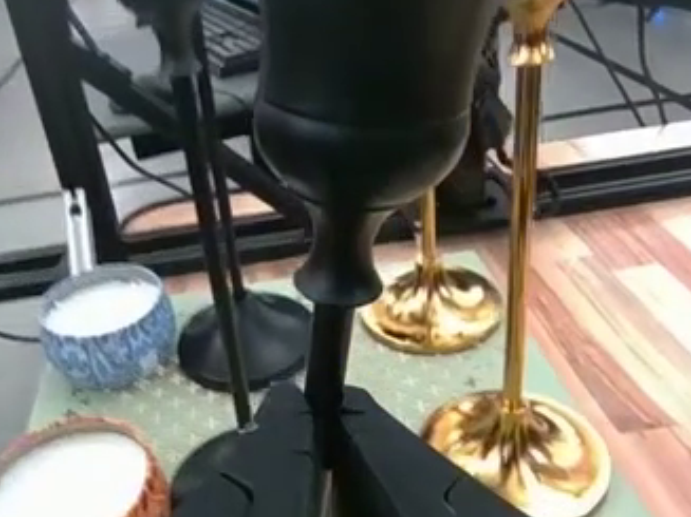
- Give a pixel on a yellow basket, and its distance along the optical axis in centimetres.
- There isn't a yellow basket in this view.
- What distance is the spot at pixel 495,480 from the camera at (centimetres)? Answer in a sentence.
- It's about 23.8 cm away.
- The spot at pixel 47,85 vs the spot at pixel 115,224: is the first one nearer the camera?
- yes
